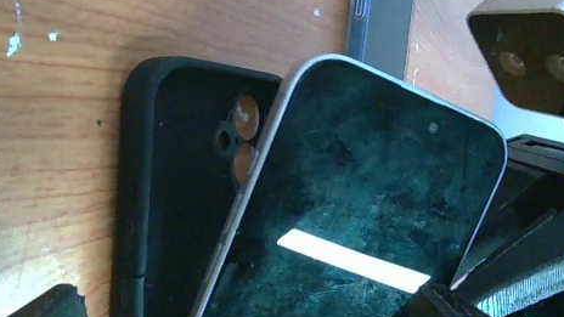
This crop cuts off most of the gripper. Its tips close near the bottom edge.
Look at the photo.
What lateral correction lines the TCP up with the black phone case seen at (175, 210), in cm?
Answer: It comes to 2.2 cm left.
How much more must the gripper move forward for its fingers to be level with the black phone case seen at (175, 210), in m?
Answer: 0.051 m.
